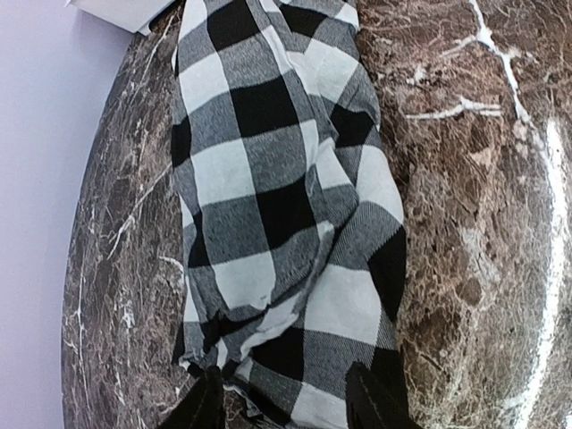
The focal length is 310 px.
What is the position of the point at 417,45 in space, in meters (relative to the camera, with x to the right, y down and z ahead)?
(0.110, -0.135, 0.200)

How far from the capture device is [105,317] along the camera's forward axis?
35.0cm

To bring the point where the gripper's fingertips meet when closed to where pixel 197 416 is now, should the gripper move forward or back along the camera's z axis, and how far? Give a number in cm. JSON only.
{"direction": "back", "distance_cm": 2.9}

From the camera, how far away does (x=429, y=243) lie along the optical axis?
17.5cm

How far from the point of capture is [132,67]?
464 millimetres

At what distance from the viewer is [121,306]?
33.3cm

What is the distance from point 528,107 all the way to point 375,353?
186 millimetres

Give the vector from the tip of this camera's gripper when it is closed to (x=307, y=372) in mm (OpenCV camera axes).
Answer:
(14, 38, 72)

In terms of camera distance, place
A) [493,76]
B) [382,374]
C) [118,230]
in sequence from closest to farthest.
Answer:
1. [382,374]
2. [493,76]
3. [118,230]

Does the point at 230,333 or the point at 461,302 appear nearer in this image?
the point at 461,302

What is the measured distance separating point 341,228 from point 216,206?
8.0 centimetres

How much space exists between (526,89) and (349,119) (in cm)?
13.3

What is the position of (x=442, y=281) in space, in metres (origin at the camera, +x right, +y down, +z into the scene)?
(0.100, 0.040, 0.166)

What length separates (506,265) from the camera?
145 millimetres

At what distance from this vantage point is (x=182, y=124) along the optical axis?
8.59 inches

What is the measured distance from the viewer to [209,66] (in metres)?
0.206

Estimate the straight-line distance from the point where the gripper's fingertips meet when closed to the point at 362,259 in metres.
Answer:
0.083

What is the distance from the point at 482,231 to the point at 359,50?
0.173m

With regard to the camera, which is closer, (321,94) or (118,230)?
(321,94)

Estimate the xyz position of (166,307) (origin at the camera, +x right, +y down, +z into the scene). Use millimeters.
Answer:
(-113, 93, 287)

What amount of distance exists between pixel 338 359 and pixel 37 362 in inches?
23.30

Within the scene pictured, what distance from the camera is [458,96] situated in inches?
7.00

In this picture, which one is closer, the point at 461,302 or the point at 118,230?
the point at 461,302

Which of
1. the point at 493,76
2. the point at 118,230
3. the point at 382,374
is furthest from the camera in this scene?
the point at 118,230

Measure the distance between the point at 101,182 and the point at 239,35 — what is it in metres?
0.344

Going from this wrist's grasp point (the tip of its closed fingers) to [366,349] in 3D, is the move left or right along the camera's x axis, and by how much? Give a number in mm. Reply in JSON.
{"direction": "right", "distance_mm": 43}

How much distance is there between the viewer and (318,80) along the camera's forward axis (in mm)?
202
